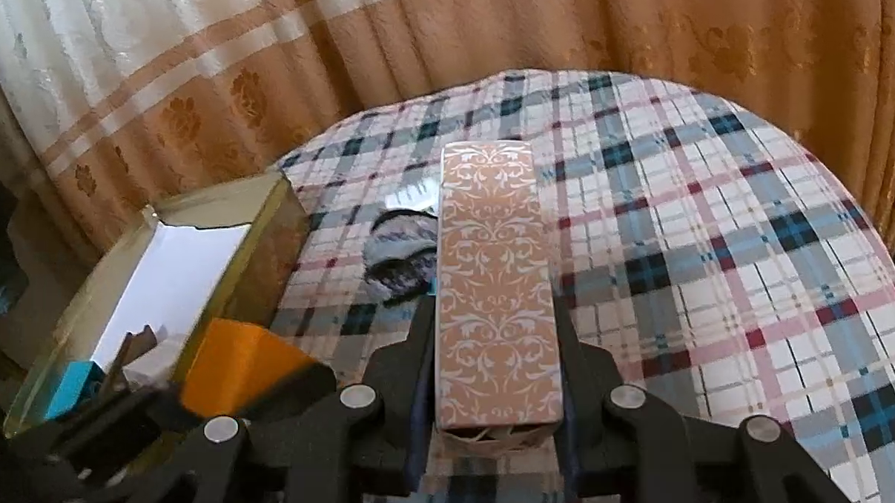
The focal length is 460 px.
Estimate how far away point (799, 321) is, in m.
0.157
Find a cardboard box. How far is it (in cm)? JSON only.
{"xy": [249, 288], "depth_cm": 26.4}
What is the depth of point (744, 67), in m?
0.525
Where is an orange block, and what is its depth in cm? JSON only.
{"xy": [241, 361], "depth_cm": 12.8}
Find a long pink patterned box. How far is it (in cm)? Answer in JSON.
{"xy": [496, 324], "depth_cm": 9.1}
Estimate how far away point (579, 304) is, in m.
0.219
